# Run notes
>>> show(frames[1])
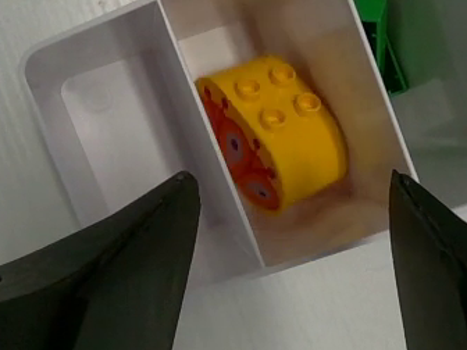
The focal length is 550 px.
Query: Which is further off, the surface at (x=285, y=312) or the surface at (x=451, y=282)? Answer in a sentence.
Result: As for the surface at (x=285, y=312) and the surface at (x=451, y=282), the farther away is the surface at (x=285, y=312).
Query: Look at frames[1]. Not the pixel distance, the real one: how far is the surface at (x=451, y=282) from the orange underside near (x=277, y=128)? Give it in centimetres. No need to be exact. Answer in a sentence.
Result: Going straight from the surface at (x=451, y=282) to the orange underside near (x=277, y=128) covers 12 centimeters.
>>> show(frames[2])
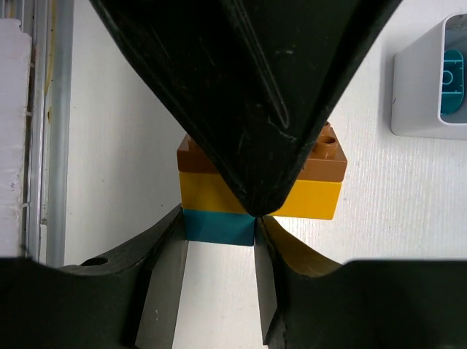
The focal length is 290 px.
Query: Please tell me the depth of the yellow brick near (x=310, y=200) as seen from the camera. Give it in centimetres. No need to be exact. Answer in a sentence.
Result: The distance between the lens and the yellow brick near (x=310, y=200) is 11 centimeters.
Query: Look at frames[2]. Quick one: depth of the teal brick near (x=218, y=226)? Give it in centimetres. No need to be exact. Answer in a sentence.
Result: Relative to the camera, the teal brick near (x=218, y=226) sits at a depth of 13 centimeters.
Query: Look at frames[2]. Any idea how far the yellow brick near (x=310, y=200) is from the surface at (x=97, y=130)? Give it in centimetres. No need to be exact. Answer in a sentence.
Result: Taking depth into account, the yellow brick near (x=310, y=200) and the surface at (x=97, y=130) are 25 centimeters apart.
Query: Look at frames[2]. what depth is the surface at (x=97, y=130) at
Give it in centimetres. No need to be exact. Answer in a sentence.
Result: The surface at (x=97, y=130) has a depth from the camera of 29 centimeters.
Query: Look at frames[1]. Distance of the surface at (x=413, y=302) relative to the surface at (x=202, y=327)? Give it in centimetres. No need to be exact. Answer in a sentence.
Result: Measured point to point, the surface at (x=202, y=327) and the surface at (x=413, y=302) are 17 centimeters apart.
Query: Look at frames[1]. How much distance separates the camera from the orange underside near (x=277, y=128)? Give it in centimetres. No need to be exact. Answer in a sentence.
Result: Relative to the camera, the orange underside near (x=277, y=128) sits at a depth of 20 centimeters.
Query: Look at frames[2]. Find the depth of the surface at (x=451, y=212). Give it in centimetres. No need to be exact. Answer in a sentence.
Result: The surface at (x=451, y=212) lies at roughly 31 centimeters from the camera.
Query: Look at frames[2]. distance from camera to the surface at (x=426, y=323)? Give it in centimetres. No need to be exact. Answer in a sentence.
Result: The depth of the surface at (x=426, y=323) is 3 centimeters.
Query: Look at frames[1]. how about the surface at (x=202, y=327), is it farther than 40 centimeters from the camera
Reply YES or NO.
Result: NO.
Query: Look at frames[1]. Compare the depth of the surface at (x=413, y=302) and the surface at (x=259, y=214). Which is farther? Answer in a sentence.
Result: Checking the surface at (x=413, y=302) against the surface at (x=259, y=214), the farther from the camera turns out to be the surface at (x=259, y=214).
